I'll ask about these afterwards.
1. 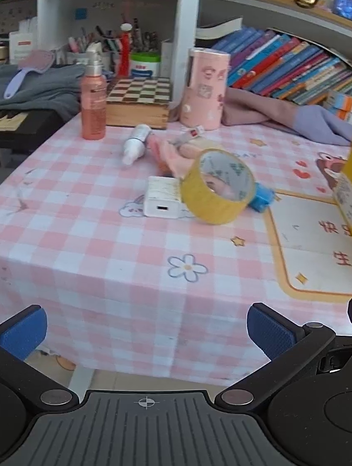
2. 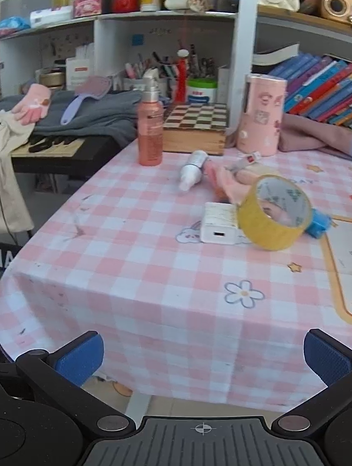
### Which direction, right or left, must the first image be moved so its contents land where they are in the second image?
right

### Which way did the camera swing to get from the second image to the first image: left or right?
right

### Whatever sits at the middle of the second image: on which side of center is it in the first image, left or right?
left

